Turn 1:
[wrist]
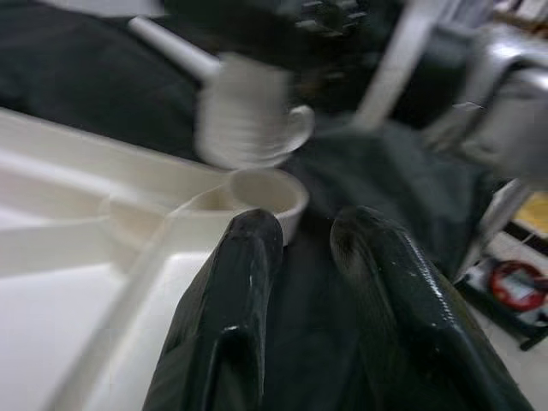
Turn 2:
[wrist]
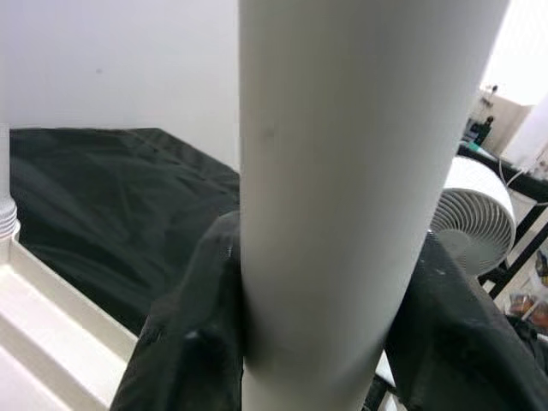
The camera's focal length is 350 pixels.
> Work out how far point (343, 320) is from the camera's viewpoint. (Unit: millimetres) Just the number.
60
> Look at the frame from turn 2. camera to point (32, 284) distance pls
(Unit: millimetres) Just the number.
316
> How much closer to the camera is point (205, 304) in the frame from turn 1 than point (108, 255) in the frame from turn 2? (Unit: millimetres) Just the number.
325
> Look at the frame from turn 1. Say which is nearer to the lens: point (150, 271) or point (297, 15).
point (297, 15)
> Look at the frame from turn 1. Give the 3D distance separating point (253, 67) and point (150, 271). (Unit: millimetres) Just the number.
124
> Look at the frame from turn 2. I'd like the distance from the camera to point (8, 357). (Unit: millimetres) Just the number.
268
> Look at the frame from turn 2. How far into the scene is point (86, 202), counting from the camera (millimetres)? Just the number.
454
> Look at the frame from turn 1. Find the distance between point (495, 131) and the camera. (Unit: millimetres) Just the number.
131
